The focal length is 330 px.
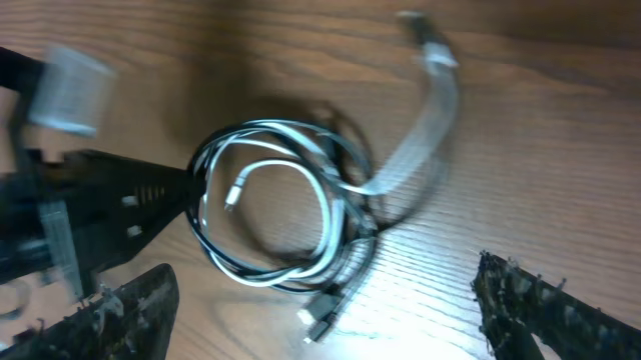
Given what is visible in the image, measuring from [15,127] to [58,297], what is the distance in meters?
0.38

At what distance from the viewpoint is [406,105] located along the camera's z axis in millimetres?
217

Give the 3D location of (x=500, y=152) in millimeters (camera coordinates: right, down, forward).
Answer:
(110, -16, 195)

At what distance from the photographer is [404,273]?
22.8 centimetres

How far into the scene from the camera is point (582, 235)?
0.594ft

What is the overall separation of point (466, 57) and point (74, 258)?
0.25m

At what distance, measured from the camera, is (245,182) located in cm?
28.1

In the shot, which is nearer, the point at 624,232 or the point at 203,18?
the point at 624,232

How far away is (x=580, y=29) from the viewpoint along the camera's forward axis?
17.3cm

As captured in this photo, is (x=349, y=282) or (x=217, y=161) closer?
(x=349, y=282)

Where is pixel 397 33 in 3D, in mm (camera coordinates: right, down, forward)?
(53, -97, 215)

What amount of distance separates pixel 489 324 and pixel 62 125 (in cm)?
20.9

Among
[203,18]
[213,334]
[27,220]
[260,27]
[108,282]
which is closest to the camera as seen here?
[27,220]

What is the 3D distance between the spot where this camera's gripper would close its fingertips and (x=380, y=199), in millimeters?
144

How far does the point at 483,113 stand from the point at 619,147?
69 millimetres

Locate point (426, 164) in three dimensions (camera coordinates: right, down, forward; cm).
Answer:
(7.2, -0.9, 21.5)

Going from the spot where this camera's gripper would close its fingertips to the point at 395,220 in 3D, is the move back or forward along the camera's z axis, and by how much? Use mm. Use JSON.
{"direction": "forward", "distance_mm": 132}

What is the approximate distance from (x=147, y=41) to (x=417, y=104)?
0.887ft

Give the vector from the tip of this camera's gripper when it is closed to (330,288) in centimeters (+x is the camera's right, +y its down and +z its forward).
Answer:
(1.0, 5.1, 15.9)

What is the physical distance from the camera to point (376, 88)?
225 mm

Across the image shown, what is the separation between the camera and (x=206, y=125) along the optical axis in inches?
11.60

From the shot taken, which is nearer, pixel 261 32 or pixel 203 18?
pixel 261 32

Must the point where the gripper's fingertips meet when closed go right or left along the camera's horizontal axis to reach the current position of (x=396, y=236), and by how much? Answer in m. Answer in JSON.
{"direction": "right", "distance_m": 0.055}

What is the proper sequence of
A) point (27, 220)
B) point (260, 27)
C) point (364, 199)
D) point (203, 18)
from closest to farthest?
point (27, 220)
point (364, 199)
point (260, 27)
point (203, 18)

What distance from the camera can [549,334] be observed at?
0.219ft

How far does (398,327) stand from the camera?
0.765 ft

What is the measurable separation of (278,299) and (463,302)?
0.15m
